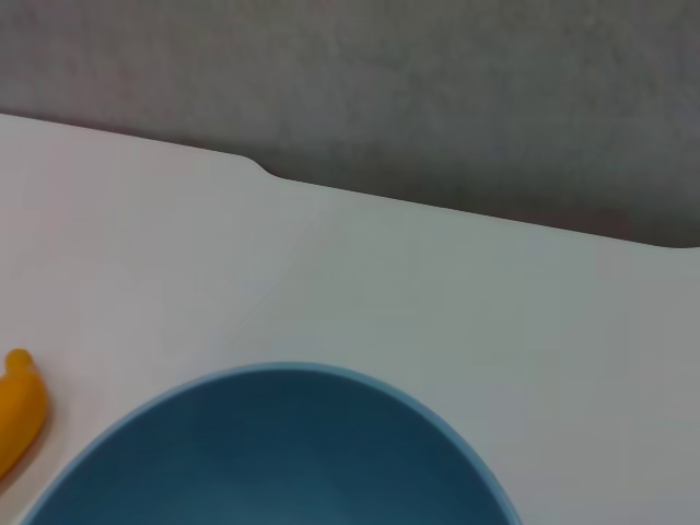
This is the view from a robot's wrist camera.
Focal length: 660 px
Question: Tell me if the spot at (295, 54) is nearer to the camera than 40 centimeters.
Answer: Nope

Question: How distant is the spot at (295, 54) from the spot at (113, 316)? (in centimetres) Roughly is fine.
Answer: About 26 centimeters

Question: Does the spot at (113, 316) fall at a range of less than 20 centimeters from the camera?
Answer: Nope

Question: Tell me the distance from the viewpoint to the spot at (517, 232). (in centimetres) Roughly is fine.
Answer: About 51 centimeters

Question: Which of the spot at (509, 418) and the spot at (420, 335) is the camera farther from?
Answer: The spot at (420, 335)

